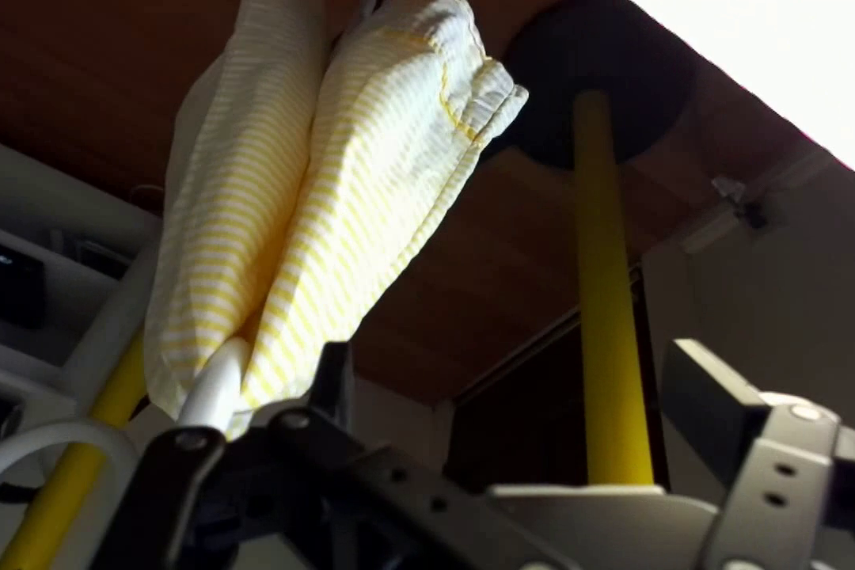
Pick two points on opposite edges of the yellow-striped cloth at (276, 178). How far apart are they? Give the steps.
Physical span ~ 14.4 cm
Edge pixels: (199, 124), (403, 268)
Span in pixels = sqrt((403 - 199)**2 + (268 - 124)**2) = 250 px
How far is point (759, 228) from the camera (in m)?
1.121
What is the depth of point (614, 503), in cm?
9.4
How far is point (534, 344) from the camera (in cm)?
170.5
